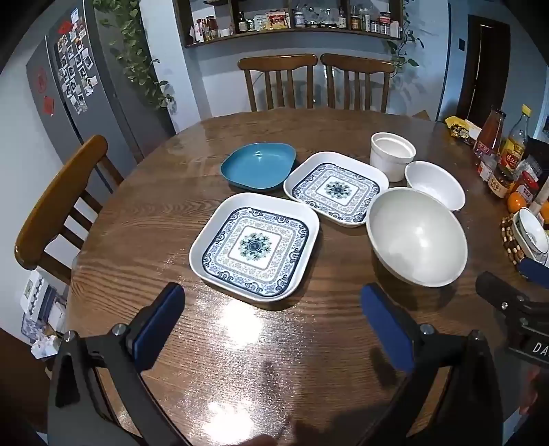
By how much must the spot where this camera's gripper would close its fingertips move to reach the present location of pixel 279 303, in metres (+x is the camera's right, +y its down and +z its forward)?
(0.005, 0.052, 0.088)

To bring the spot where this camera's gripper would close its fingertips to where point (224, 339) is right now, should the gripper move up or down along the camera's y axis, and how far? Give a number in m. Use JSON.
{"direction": "down", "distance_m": 0.088}

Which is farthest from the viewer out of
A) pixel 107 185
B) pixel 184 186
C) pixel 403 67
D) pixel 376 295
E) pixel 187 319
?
pixel 107 185

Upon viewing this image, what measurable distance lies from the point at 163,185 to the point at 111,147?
944mm

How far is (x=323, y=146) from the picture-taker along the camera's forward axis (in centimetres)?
40.8

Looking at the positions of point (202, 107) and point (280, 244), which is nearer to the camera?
point (280, 244)

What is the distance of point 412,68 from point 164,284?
164.3 cm

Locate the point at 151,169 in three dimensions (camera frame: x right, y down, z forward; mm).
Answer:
(-303, -135, 439)

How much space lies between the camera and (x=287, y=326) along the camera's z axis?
0.201 meters

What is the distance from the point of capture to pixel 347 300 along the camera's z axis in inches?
8.33

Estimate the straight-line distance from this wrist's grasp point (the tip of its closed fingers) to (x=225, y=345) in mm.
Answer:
123

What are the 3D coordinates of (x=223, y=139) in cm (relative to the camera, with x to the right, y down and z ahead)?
(-12.8, -21.0, 47.7)

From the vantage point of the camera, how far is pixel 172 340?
19.4 cm

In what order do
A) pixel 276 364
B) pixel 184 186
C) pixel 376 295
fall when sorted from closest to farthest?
pixel 376 295, pixel 276 364, pixel 184 186

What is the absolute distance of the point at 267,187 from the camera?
31.4cm

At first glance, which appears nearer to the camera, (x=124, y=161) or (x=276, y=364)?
(x=276, y=364)

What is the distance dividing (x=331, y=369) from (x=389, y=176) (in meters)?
0.298

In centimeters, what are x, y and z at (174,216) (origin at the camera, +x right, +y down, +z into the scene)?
(-16.7, -1.2, 32.1)

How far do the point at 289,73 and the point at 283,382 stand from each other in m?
1.251

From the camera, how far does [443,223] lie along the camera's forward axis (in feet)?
0.690

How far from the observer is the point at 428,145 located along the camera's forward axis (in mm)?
402

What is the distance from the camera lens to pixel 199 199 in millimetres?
340

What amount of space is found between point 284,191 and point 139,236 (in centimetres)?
25.2

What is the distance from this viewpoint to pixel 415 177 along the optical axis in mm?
292

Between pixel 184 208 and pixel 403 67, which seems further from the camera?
pixel 403 67

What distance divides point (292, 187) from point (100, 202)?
5.503 feet

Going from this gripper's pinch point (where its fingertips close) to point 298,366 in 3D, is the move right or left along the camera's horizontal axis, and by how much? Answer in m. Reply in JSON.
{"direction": "right", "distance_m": 0.022}
